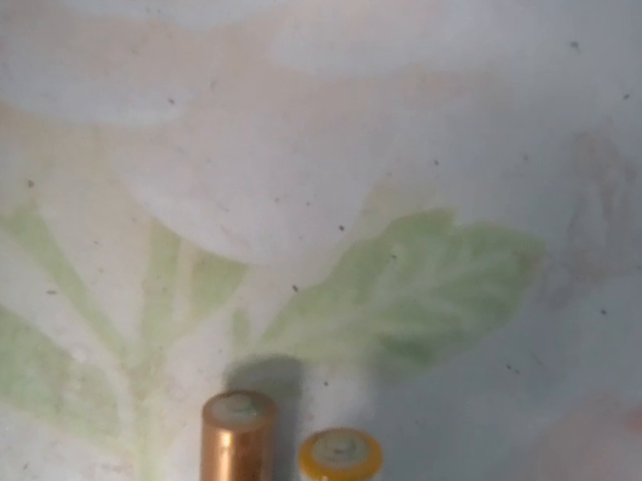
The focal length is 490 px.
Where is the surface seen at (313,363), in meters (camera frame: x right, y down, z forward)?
(-0.002, 0.023, 0.098)

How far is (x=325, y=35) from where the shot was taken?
8.6cm

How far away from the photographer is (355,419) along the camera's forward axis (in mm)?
101

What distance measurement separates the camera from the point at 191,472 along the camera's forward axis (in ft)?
0.339

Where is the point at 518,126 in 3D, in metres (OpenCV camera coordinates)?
(0.036, -0.019, 0.089)

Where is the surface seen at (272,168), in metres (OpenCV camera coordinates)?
(-0.009, -0.012, 0.090)

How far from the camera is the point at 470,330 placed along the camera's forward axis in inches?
3.82

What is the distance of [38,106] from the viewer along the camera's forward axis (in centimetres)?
8.8

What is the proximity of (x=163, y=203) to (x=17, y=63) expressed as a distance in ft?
0.108

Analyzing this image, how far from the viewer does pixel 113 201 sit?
0.300 feet

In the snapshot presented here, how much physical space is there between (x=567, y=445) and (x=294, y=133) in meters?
0.083

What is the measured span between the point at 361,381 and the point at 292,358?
15 mm

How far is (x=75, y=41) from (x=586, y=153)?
9.3cm

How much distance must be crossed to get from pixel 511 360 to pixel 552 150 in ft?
0.129

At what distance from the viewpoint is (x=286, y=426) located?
0.101 m

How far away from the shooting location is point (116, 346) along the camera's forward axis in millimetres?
97

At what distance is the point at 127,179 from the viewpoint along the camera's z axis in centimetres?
9.1

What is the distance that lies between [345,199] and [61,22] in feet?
0.186
